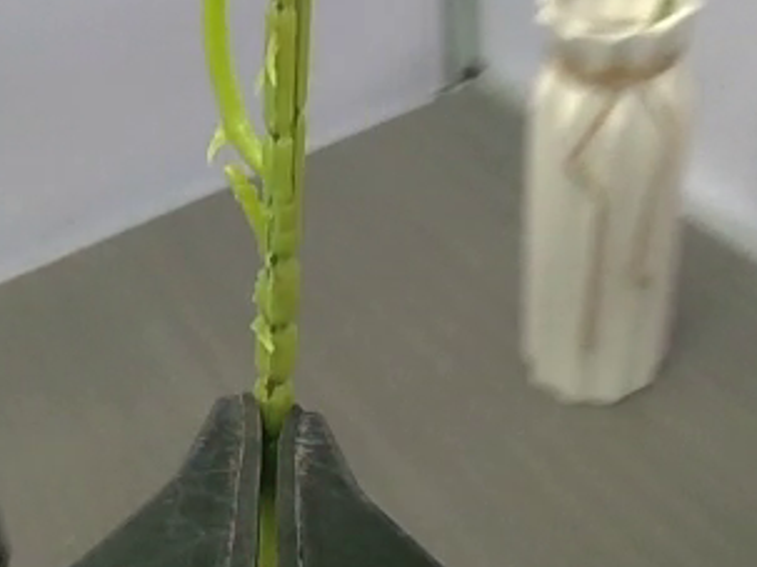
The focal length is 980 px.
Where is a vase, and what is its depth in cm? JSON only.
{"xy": [615, 96], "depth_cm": 45.1}
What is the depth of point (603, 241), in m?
0.499
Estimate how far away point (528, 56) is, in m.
0.859
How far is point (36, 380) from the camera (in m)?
0.673
